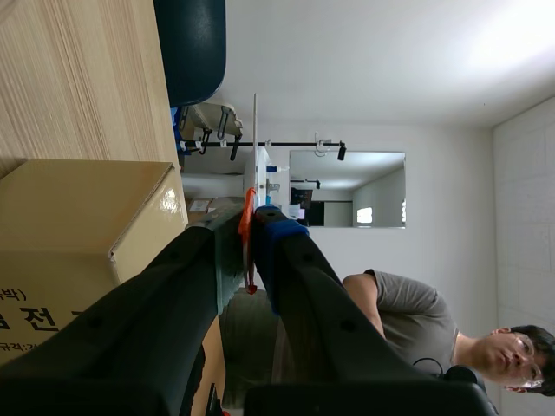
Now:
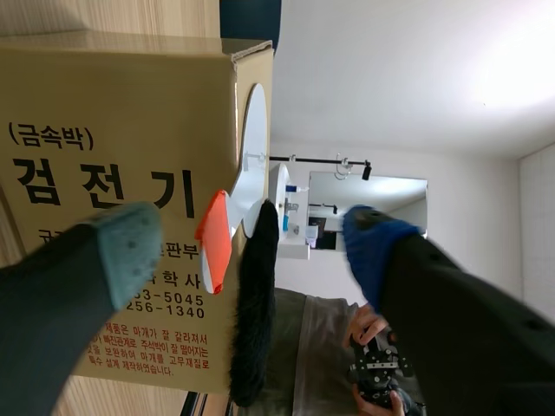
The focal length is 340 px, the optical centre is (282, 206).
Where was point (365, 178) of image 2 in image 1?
[340, 158]
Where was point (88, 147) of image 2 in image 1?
[23, 299]
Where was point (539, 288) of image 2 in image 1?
[511, 250]
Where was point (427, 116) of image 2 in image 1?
[400, 91]
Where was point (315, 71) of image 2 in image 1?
[284, 54]
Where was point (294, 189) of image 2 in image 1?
[275, 169]
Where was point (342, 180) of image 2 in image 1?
[322, 157]
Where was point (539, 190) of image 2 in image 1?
[511, 157]
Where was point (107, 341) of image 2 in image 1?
hidden
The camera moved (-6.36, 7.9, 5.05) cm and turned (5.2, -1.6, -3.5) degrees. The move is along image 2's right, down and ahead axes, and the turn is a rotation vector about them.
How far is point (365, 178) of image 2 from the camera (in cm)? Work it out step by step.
Match in image 1: (340, 158)
Lens distortion: small
With the camera's turn undone = (340, 158) rotated by (-5.2, 1.6, 3.5) degrees = (351, 193)
Disparity in y = 193 - 178 = 15 px
Pixels from centre = 193 - 206 = -13 px
Depth = (focal length * move down - pixels from centre * move ahead) / disparity = (340 * 7.9 - (-13) * 5.05) / 15 = (2686 - (-65.65)) / 15 = 2751.65 / 15 = 183.4 cm
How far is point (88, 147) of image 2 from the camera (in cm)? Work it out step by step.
Match in image 1: (23, 299)
Lens distortion: small
With the camera's turn undone = (23, 299) rotated by (-5.2, 1.6, 3.5) degrees = (25, 315)
Disparity in y = 315 - 147 = 168 px
Pixels from centre = 315 - 206 = 109 px
Depth = (focal length * move down - pixels from centre * move ahead) / disparity = (340 * 7.9 - 109 * 5.05) / 168 = (2686 - 550.45) / 168 = 2135.55 / 168 = 12.7 cm
